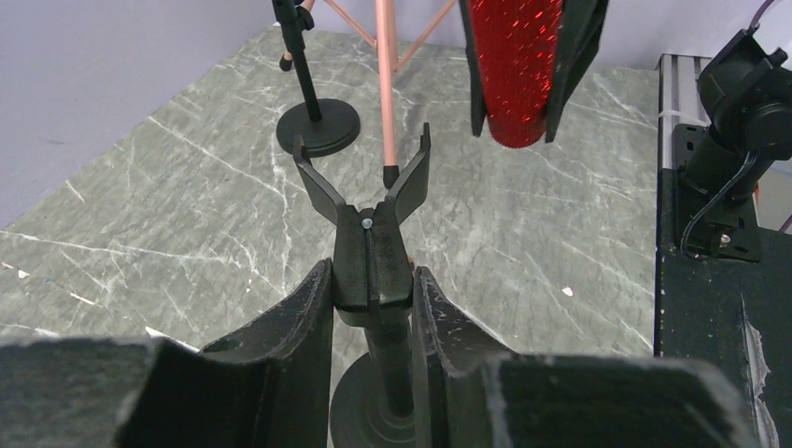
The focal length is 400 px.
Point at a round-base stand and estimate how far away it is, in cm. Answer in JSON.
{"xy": [328, 134], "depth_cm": 52.5}
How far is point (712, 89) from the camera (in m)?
0.358
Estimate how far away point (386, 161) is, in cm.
46.3
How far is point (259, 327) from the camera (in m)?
0.088
